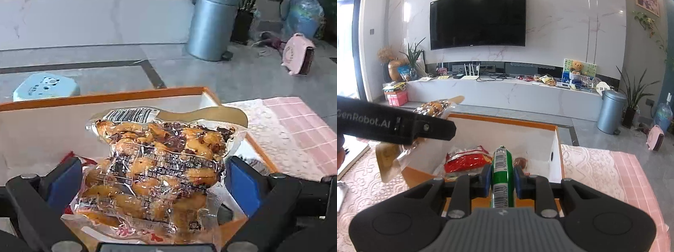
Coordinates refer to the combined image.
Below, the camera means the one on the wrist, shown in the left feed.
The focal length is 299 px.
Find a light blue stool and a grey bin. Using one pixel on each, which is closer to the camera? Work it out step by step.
Light blue stool: pixel (44, 86), depth: about 99.1 cm
Grey bin: pixel (213, 22), depth: about 156.0 cm
Compare the depths: 99.1 < 156.0
Closer to the camera: light blue stool
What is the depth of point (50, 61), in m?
1.429
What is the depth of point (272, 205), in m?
0.079
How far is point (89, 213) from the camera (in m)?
0.131
